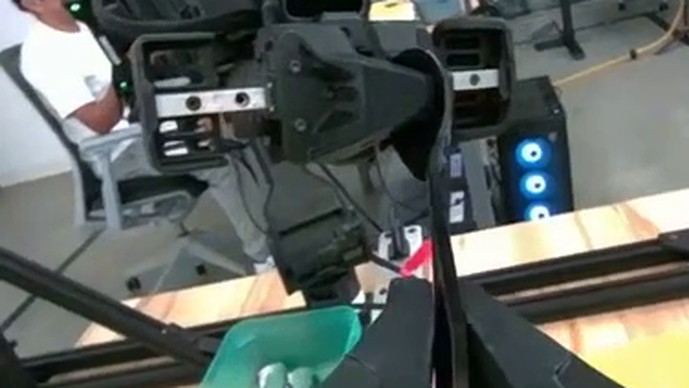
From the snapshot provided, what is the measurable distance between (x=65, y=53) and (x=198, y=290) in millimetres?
1487

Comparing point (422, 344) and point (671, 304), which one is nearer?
point (422, 344)

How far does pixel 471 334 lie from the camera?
8.3 centimetres

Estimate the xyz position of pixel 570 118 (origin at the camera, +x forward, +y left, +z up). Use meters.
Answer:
(3.058, -1.192, 0.400)

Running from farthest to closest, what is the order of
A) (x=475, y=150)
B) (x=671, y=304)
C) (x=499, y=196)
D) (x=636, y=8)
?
(x=636, y=8) > (x=499, y=196) > (x=475, y=150) > (x=671, y=304)

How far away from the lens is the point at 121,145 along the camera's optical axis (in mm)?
2060

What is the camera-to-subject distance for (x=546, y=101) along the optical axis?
6.420 ft

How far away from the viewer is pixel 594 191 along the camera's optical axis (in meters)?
2.31

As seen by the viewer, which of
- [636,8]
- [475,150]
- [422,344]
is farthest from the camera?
[636,8]

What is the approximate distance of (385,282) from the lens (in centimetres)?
62.6

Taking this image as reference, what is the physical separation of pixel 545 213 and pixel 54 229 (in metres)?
2.99

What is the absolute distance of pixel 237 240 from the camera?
103.48 inches

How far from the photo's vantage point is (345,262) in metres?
0.54

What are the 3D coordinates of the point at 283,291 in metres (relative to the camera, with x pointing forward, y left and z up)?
(0.723, 0.072, -0.118)

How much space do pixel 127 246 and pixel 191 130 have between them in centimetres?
307.2

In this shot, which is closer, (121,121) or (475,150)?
(475,150)

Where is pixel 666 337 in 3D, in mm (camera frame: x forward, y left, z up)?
(394, -224, -100)

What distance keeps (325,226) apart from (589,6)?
464.4cm

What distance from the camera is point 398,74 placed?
21.8 centimetres

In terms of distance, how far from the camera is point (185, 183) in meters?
2.32

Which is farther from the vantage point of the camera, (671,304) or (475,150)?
(475,150)

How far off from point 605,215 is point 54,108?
1.90 metres

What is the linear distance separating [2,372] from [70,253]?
2889 mm
